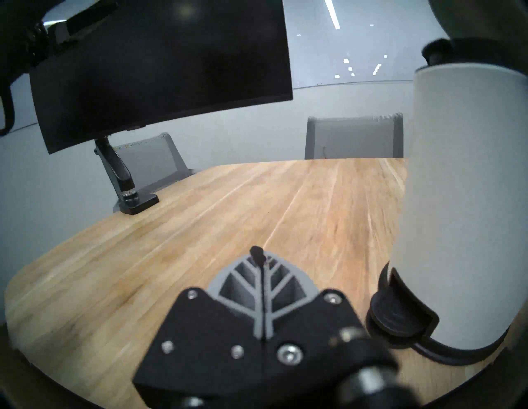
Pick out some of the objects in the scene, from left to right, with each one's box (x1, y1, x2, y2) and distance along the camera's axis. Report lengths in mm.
black monitor: [30, 0, 292, 154], 397 mm
black monitor arm: [94, 137, 159, 215], 556 mm
gray mesh chair: [114, 133, 193, 193], 1081 mm
gray mesh chair: [305, 113, 403, 159], 871 mm

